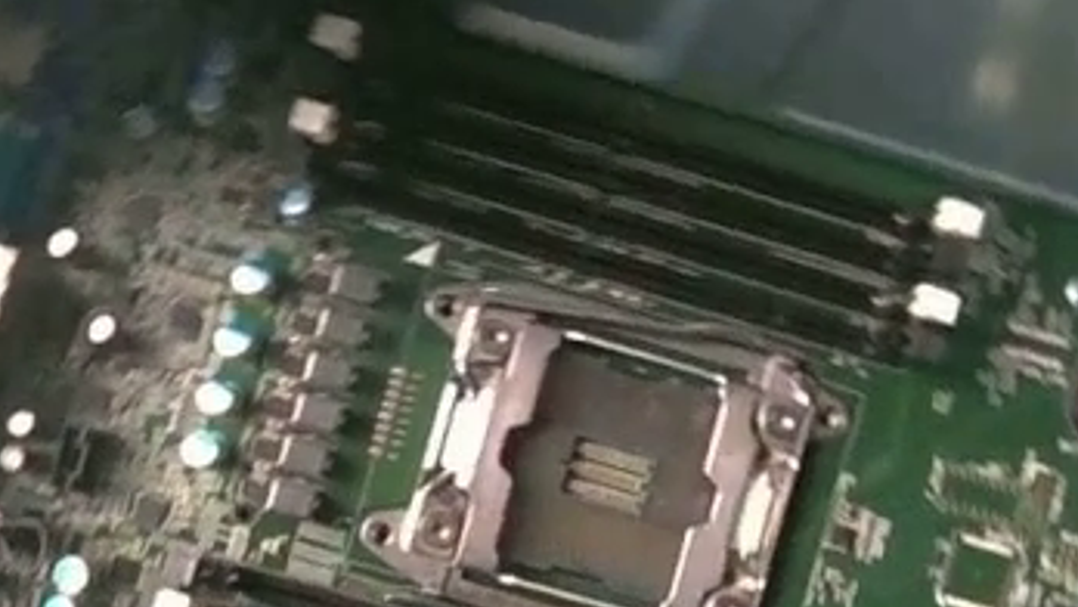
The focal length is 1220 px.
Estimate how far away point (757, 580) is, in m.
0.288
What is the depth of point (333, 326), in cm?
28.5
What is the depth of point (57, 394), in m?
0.290
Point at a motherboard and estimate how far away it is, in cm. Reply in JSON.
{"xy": [518, 475], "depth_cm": 28.9}
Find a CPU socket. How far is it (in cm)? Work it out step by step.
Location: (614, 466)
Edges: (436, 430), (780, 521)
Apparent size = sqrt((780 - 436)^2 + (521 - 430)^2) = 356 px
Physical size: about 8.4 cm
Distance = focal length * physical size / apparent size = 1220 * 8.4 / 356 = 28.8 cm
